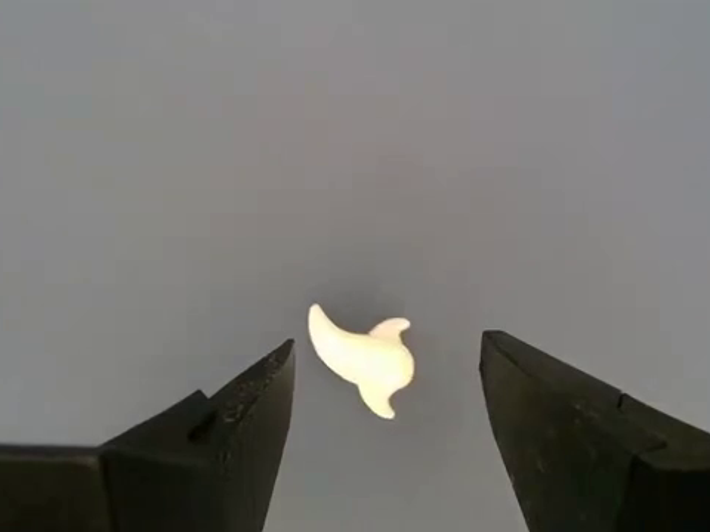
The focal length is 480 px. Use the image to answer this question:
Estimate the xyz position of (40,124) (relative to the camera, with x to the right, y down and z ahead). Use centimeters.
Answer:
(-9.1, -4.1, 13.4)

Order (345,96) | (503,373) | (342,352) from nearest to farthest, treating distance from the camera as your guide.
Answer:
(503,373) < (342,352) < (345,96)

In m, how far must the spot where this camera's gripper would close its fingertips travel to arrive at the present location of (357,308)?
0.032

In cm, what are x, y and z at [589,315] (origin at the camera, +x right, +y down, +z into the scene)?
(7.1, 1.5, 14.8)

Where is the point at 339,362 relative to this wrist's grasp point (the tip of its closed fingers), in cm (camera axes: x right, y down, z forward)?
(-0.9, 0.5, 1.5)

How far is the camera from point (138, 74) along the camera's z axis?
5.43 inches

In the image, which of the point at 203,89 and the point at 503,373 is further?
the point at 203,89

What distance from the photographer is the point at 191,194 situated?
0.451ft

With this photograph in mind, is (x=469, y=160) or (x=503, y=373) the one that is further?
(x=469, y=160)

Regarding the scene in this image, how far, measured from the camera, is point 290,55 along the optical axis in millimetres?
143

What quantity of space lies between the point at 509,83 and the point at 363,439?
11.7 cm

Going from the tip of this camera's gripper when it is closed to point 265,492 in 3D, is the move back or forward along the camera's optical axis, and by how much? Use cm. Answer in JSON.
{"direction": "back", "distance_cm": 3.1}

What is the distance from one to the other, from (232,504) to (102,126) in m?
0.119

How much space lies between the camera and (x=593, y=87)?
153 millimetres

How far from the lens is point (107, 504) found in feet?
0.113

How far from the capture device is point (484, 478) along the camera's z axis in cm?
14.2

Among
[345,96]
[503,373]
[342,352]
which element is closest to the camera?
[503,373]

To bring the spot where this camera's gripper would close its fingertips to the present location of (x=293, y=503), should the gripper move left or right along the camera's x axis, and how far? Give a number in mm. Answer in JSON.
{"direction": "left", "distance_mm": 23}

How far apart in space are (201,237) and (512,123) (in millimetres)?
100

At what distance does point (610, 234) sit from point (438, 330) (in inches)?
2.42

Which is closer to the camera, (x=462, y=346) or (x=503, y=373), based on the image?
(x=503, y=373)

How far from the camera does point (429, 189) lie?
0.145 meters

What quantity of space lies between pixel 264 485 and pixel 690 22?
185 mm

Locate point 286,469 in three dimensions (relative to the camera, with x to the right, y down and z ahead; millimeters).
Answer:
(-20, 58, 136)

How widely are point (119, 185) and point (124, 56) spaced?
1.52 inches

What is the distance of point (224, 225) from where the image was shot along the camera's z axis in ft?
0.453

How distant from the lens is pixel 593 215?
0.493 ft
